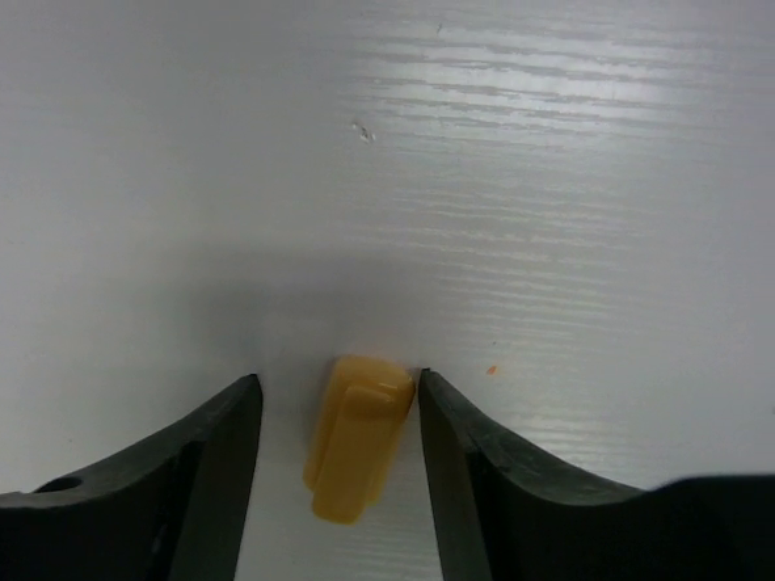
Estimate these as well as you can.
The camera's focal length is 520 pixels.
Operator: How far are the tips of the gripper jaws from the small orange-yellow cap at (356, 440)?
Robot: approx 16 mm
